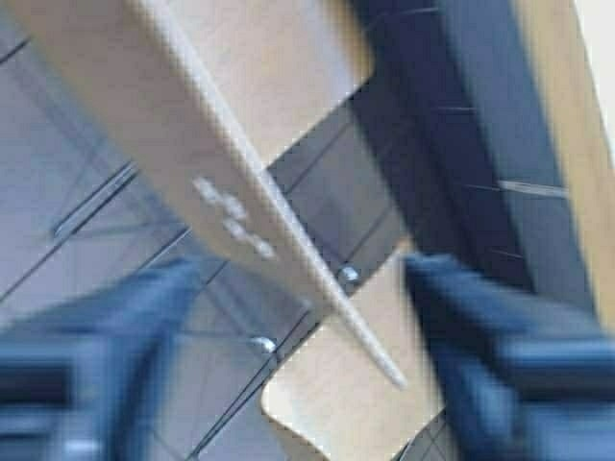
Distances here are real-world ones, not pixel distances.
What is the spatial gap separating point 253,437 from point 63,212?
0.691 metres

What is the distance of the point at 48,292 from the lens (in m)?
1.079

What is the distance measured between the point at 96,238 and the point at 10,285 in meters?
0.158

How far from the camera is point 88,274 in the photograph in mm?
1113

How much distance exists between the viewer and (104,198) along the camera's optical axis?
1.111 metres

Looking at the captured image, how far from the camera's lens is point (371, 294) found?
101.8cm

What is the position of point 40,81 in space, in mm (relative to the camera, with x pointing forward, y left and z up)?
(999, 419, 264)

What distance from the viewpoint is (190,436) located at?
1329 mm

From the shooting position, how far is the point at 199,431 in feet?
4.397

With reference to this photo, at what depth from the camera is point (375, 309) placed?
1.022 meters

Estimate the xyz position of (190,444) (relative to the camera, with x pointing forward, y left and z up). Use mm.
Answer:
(1332, 246, -408)

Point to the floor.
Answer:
[78,173]

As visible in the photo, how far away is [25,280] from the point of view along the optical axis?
1052 millimetres
